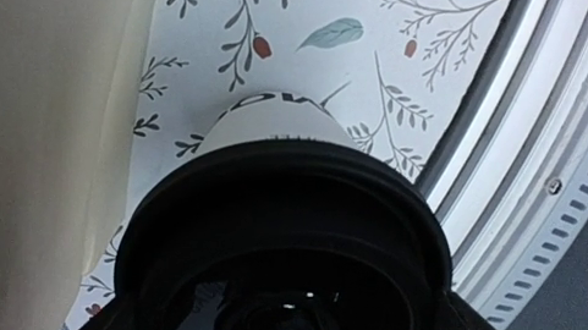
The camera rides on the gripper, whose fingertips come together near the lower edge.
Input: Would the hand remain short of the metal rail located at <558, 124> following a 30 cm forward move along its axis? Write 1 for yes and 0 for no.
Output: 0
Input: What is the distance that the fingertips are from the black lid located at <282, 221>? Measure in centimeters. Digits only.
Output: 3.5
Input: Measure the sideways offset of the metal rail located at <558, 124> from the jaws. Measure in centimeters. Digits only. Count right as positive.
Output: +15.5
